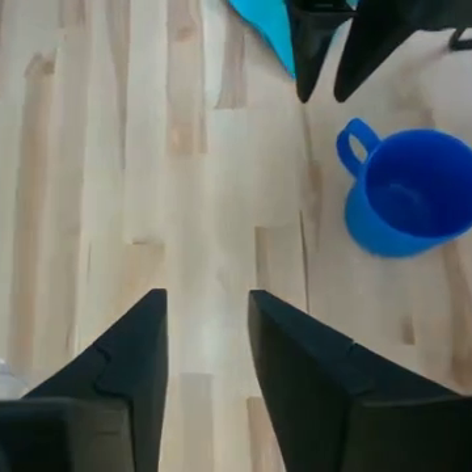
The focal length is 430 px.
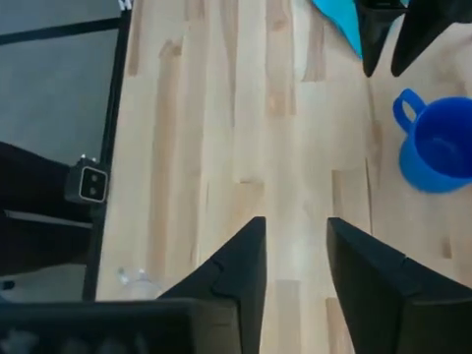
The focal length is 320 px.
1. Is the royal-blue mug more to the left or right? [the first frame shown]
right
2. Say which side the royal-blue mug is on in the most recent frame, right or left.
right
